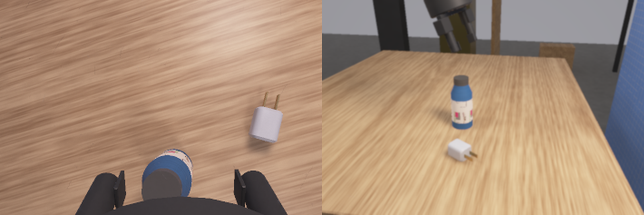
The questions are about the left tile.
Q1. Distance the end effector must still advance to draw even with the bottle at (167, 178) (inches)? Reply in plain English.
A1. The along-axis distance from the fingertips to the bottle at (167, 178) works out to 2.3 in.

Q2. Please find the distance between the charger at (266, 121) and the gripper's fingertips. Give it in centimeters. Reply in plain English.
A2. The gap between the jaw tips and the charger at (266, 121) is about 17.0 cm.

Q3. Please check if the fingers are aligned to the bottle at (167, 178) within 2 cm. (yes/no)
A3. no

